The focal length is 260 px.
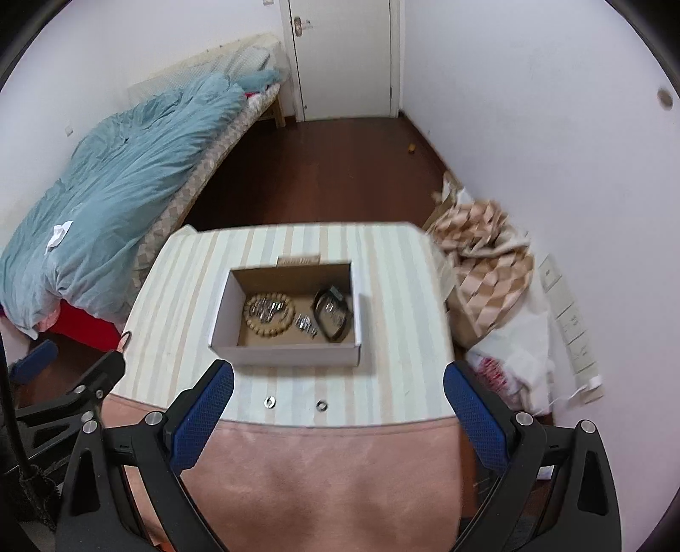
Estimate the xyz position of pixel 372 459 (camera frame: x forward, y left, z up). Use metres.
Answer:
(0.265, -0.042, -0.204)

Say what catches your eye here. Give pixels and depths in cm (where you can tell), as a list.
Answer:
- pink cloth (322, 475): 25.6 cm
- black band (332, 314)
- wooden bead bracelet (268, 316)
- striped tabletop (395, 297): 39.5 cm

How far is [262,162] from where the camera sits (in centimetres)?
160.3

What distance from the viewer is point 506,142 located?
70.2 cm

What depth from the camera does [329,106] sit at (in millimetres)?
1962

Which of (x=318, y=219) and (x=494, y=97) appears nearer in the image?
(x=494, y=97)

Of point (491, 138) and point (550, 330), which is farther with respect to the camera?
point (491, 138)

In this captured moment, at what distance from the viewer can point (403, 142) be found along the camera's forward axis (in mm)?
1682

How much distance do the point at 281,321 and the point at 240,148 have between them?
77.54 inches

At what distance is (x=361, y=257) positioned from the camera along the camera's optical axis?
0.445 metres

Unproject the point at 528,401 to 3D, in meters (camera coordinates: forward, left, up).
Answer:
(0.496, -0.487, -0.289)

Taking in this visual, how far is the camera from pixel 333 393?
12.48 inches

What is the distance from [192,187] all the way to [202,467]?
2.527 ft

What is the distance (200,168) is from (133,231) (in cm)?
39.5

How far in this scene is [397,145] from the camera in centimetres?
164.7

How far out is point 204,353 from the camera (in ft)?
1.167

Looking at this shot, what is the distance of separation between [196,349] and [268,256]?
0.205 metres
